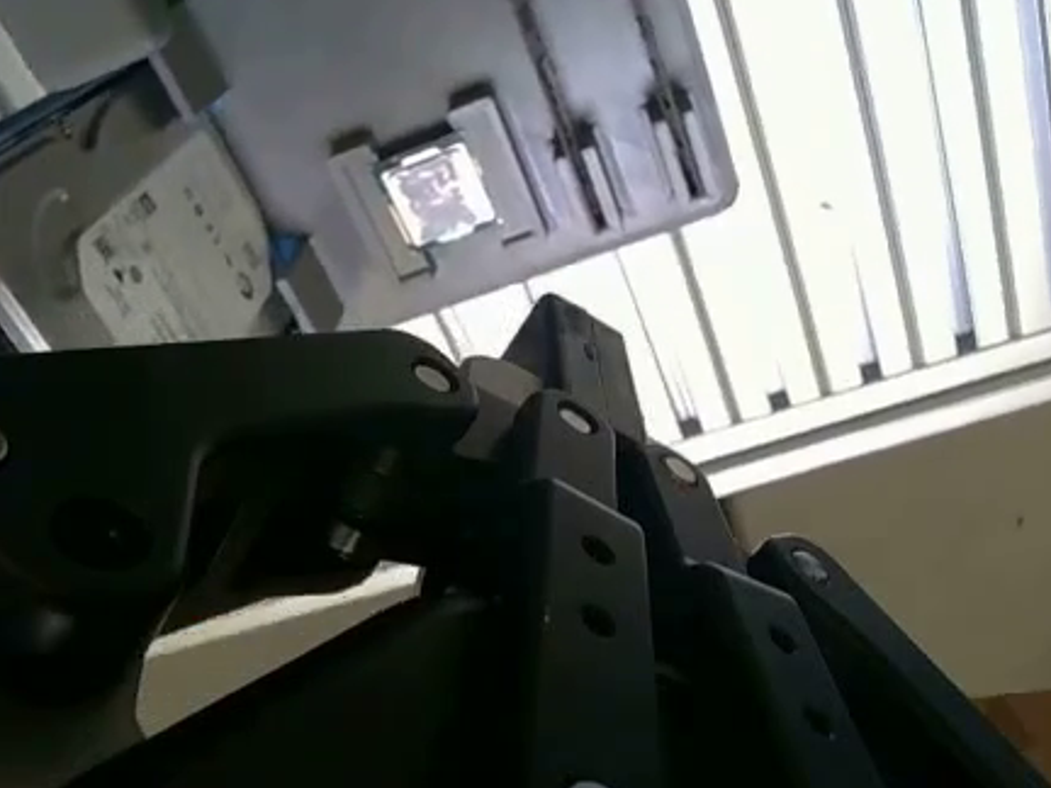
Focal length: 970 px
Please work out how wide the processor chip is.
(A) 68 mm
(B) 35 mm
B
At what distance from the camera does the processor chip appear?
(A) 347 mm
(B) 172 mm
A
